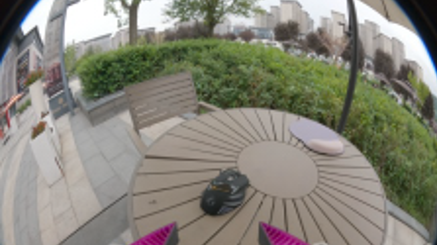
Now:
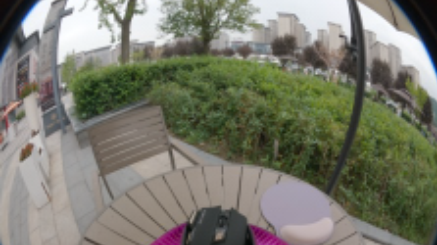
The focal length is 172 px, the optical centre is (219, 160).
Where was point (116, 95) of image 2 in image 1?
[128, 74]
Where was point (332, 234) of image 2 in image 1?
[343, 151]
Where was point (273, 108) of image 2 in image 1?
[281, 84]
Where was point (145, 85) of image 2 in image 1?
[155, 65]
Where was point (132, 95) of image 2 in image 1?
[143, 74]
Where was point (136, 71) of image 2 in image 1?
[147, 52]
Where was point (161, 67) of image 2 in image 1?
[171, 48]
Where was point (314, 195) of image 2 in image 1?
[325, 130]
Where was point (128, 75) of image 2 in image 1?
[139, 55]
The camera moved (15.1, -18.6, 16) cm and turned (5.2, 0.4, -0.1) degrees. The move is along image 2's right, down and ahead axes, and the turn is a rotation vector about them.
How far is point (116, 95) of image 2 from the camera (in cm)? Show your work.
Match in image 1: (128, 74)
Lens distortion: too large to triangulate
Depth by eye ≈ 263.5 cm
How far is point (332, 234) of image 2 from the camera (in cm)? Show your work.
Match in image 1: (343, 151)
Lens distortion: too large to triangulate
Depth by eye ≈ 36.4 cm
